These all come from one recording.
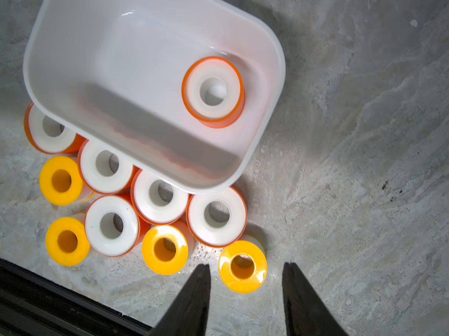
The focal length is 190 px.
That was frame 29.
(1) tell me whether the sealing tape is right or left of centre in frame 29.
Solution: left
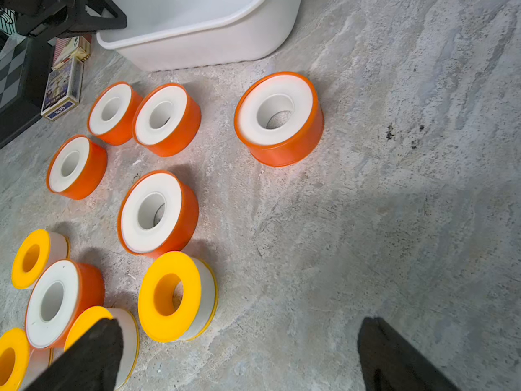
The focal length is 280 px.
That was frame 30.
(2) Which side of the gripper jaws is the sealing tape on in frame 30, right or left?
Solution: left
